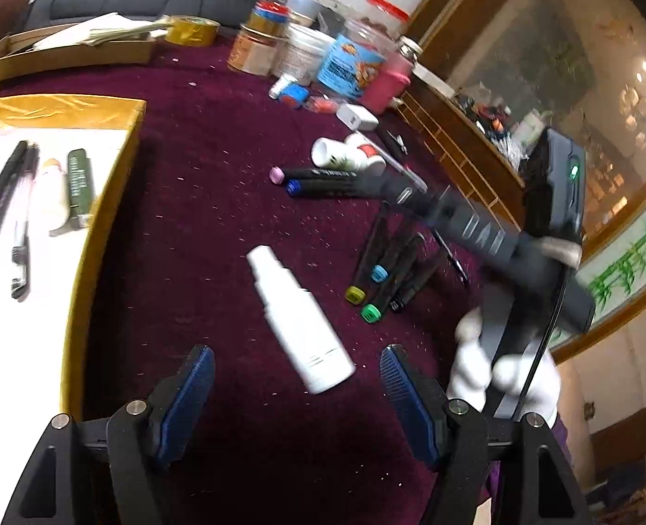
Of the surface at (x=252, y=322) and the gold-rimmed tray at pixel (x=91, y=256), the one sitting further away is the surface at (x=252, y=322).
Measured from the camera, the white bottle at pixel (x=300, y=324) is 170 millimeters away.
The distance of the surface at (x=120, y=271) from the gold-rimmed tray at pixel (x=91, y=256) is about 33 millimeters.
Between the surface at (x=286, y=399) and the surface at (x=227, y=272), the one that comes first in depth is the surface at (x=286, y=399).
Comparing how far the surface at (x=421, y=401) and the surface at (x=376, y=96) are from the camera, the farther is the surface at (x=376, y=96).
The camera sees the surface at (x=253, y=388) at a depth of 148 millimeters.
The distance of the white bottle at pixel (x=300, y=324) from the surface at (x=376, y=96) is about 508 millimeters.
